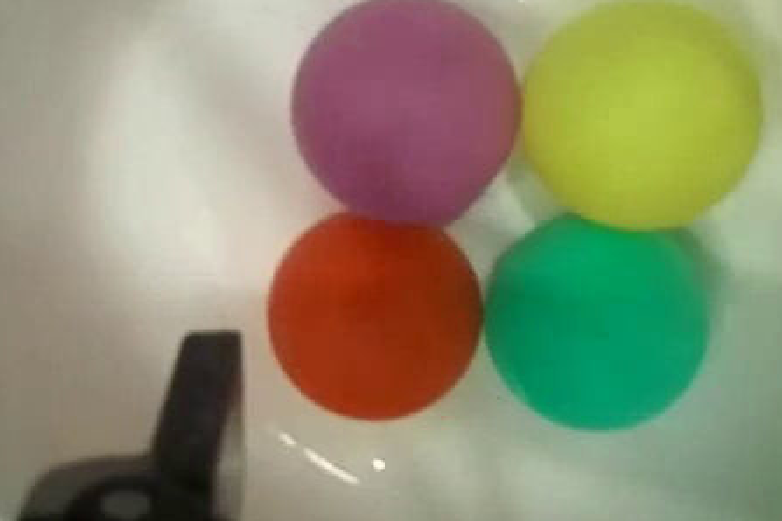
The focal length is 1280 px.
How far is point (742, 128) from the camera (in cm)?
21.2
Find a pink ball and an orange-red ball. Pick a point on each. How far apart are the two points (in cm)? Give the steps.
Pink ball: pixel (404, 111), depth ~ 21.3 cm
Orange-red ball: pixel (375, 315), depth ~ 23.1 cm
Difference in the image plane ~ 3.6 cm
Depth difference = 23.1 - 21.3 = 1.8 cm
Straight-line distance = sqrt(difference in the image plane**2 + depth difference**2) = sqrt(3.6**2 + 1.8**2) = 4.0 cm
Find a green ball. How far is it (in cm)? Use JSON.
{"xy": [595, 326], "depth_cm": 22.3}
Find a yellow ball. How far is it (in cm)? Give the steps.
Pixel: (641, 116)
Edge pixels: (522, 114), (763, 114)
Apparent span = 763 - 522 = 241 px
Real span ~ 4.0 cm
Distance = focal length * real span / apparent span = 1280 * 4.0 / 241 = 21.2 cm
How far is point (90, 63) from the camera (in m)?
0.218
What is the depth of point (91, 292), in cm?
24.1
